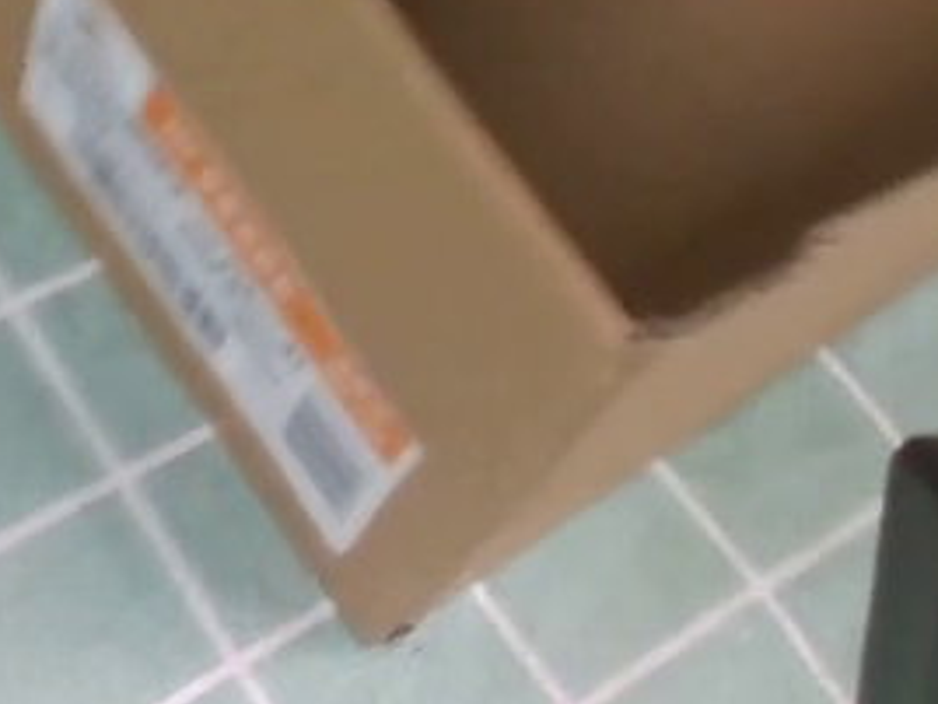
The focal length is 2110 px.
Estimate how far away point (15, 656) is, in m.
0.361
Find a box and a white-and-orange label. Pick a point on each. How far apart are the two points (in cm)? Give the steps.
Box: at (190, 82), depth ≈ 33.0 cm
White-and-orange label: at (204, 253), depth ≈ 35.5 cm
Offset in the image plane ≈ 2.8 cm
Depth offset = 35.5 − 33.0 = 2.5 cm
Straight-line distance = √(offset in the image plane² + depth offset²) = √(2.8² + 2.5²) = 3.8 cm
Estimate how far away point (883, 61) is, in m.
0.457
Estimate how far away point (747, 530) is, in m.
0.398
